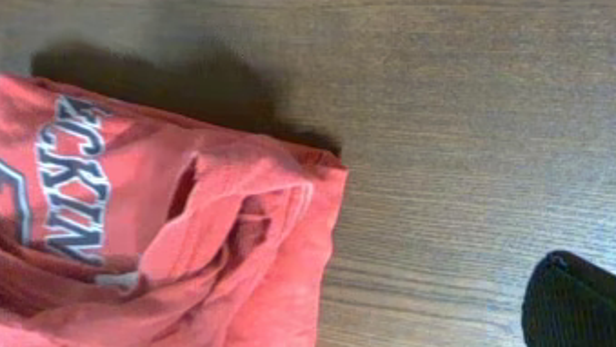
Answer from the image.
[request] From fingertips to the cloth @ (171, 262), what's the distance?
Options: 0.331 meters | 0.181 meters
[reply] 0.181 meters
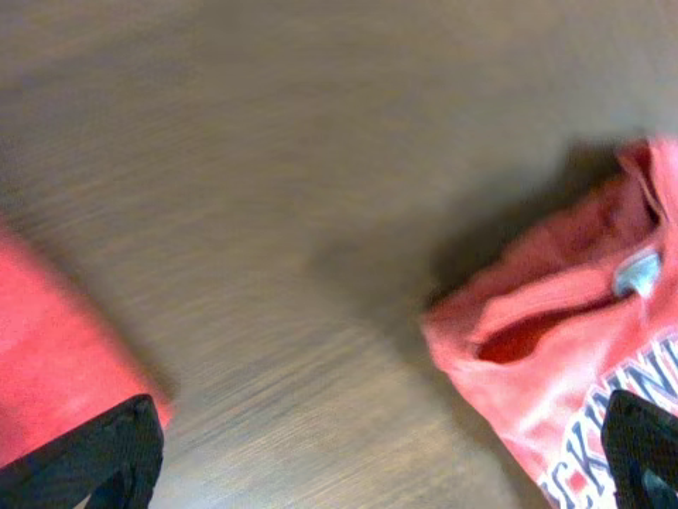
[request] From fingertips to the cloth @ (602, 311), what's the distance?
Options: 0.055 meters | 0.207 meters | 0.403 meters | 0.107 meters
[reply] 0.207 meters
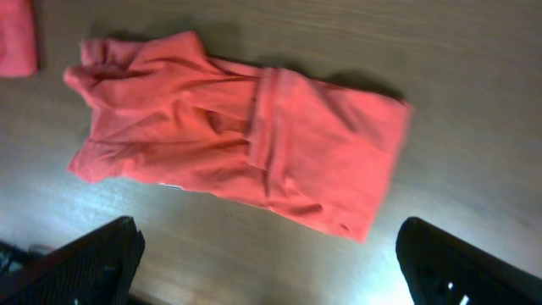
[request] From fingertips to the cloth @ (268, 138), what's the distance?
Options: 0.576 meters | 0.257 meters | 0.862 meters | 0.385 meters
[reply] 0.257 meters
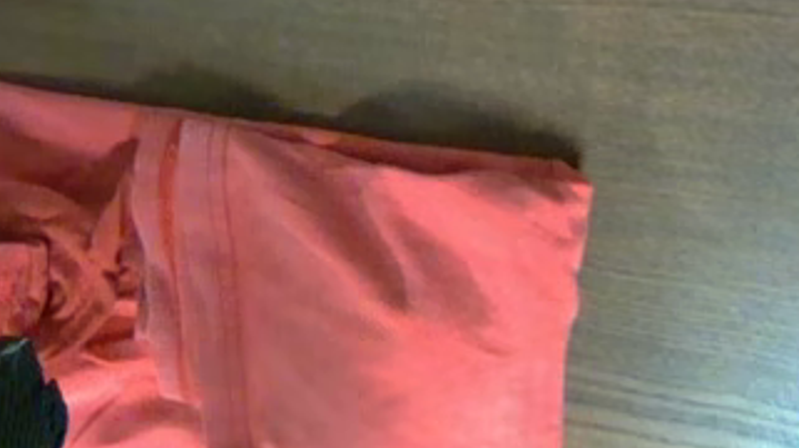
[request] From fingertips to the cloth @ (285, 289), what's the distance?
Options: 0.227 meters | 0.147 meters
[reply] 0.227 meters
